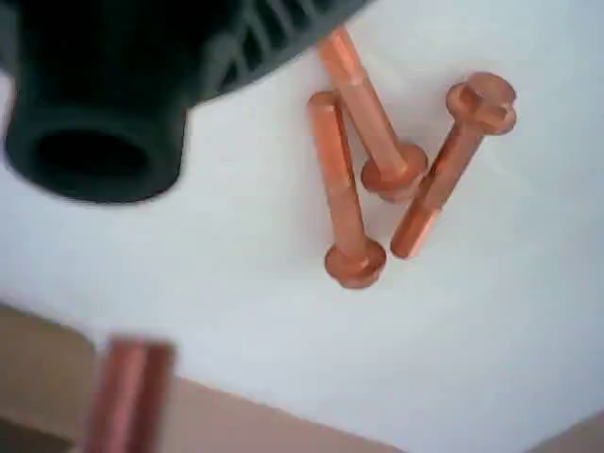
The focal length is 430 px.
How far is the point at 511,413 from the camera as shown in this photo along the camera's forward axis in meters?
0.207

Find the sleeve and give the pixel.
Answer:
(95, 142)

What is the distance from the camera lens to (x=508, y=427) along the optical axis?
20.7 centimetres

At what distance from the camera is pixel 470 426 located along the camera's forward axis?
20.8cm
